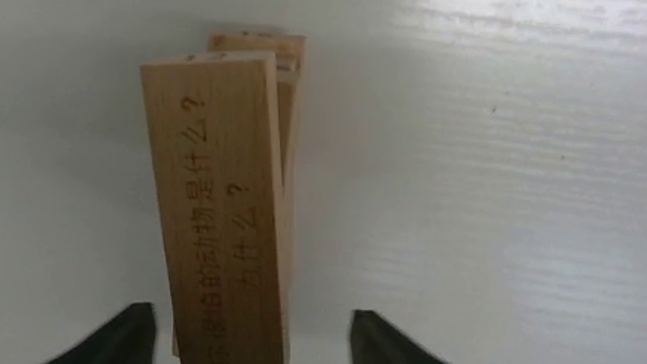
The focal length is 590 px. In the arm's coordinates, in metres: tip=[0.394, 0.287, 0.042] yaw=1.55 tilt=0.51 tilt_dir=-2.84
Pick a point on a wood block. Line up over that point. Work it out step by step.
Wood block: pixel (209, 103)
Spot straight below the gripper: (248, 320)
Error right in the picture ≈ -0.004 m
Error up in the picture ≈ 0.056 m
Picture right, in the arm's axes = (cos(yaw), sin(yaw)) = (cos(1.55), sin(1.55)) = (0.021, 1.000)
Picture up, in the arm's axes = (-sin(yaw), cos(yaw)) = (-1.000, 0.021)
Move = error right · picture right + error up · picture up = -0.004 · (0.021, 1.000) + 0.056 · (-1.000, 0.021) = (-0.056, -0.003) m
New position = tip + move = (0.394, 0.287) + (-0.056, -0.003) = (0.338, 0.284) m
Length of the move = √((-0.056)² + (-0.003)²) = 0.056 m
Lined up already (within 0.02 m)? 0.056 ≥ 0.02, so no
